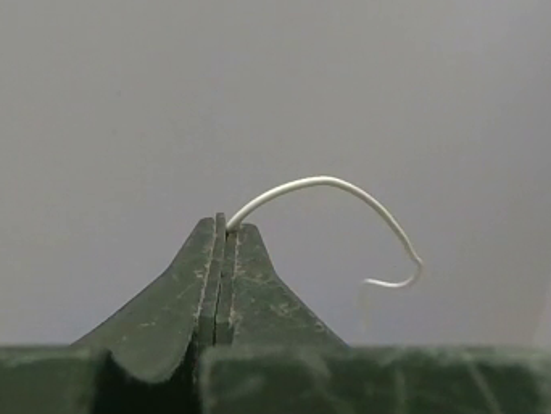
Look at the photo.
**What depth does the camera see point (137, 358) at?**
0.073 m

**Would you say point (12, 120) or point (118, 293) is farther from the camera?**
point (118, 293)

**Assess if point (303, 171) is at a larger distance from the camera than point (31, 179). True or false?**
true

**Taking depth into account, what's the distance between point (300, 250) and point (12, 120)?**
0.373 m

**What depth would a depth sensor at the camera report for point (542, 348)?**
1.049 m

